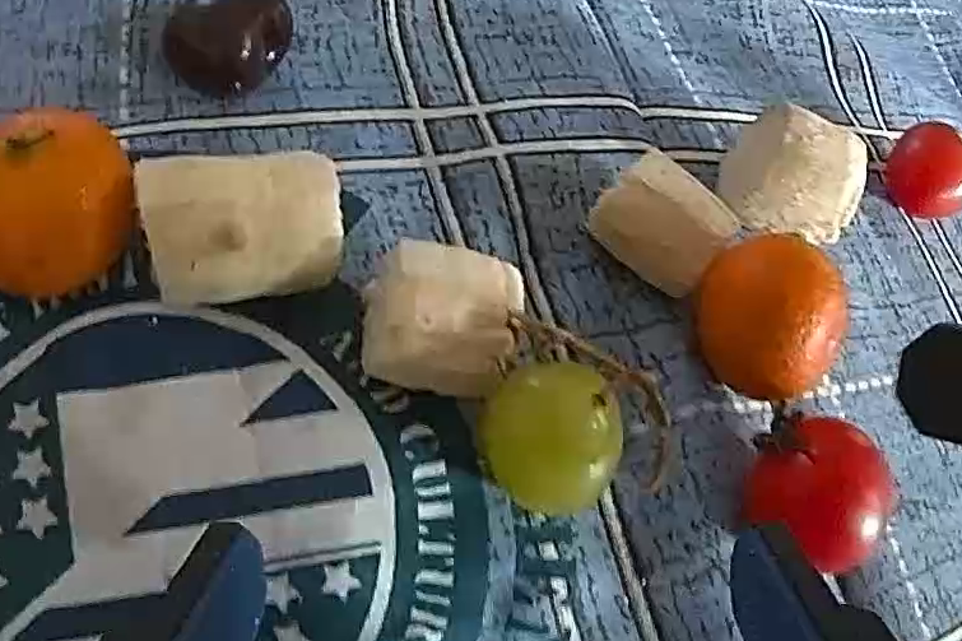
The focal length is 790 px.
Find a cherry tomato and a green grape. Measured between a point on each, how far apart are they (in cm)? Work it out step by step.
Cherry tomato: pixel (822, 482), depth ≈ 14.2 cm
Green grape: pixel (552, 431), depth ≈ 13.2 cm
Gap in the image plane ≈ 5.6 cm
Depth gap = 14.2 - 13.2 = 1.0 cm
Total distance = sqrt(gap in the image plane^2 + depth gap^2) = sqrt(5.6^2 + 1.0^2) = 5.7 cm
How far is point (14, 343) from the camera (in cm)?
12.8
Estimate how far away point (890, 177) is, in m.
0.22
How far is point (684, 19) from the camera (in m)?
0.24
